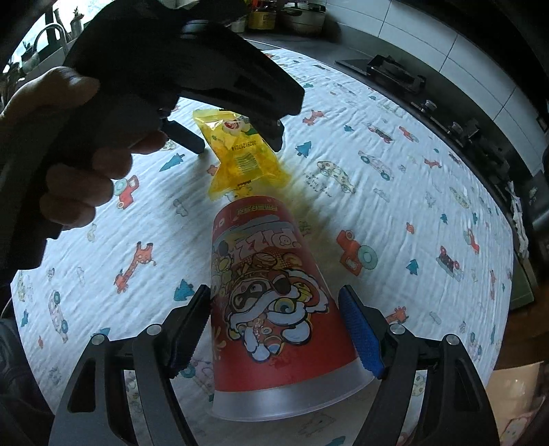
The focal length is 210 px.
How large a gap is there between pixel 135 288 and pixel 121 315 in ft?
0.09

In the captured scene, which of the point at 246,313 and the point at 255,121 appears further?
the point at 255,121

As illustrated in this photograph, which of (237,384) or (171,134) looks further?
(171,134)

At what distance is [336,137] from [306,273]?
0.22m

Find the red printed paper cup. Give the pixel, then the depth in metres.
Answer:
(275, 292), 0.086 metres

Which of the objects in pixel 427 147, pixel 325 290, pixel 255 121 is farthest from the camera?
pixel 427 147

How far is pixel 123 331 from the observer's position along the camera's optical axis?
0.13 meters

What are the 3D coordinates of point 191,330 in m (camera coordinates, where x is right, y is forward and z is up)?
(-0.035, 0.078, -0.041)

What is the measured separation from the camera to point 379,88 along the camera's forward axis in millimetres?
432

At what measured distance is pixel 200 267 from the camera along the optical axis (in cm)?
16.0

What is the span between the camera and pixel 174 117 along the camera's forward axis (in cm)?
24.3

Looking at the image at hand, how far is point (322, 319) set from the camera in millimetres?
81

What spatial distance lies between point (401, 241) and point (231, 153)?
18.4 centimetres

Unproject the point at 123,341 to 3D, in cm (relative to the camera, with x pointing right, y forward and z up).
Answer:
(-6.1, 6.1, -4.4)

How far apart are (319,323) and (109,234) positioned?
20.0 cm

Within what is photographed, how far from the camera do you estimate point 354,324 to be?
0.08 meters

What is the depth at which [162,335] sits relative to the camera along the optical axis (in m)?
0.07

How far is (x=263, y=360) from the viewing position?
6.8 centimetres
